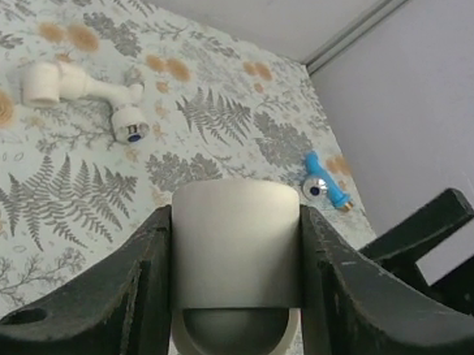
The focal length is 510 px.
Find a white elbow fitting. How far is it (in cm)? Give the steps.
Location: (236, 234)
Opposite edges: (173, 280), (298, 280)
Size in the image = 298 - 173 = 125 px
Actual size ~ 3.0 cm
Distance = focal length * actual size / size in the image = 510 * 3.0 / 125 = 12.2 cm
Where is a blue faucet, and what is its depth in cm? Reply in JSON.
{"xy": [319, 184], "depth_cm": 76.6}
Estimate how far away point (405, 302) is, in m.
0.082
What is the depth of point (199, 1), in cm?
80.4
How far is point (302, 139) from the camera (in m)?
0.866
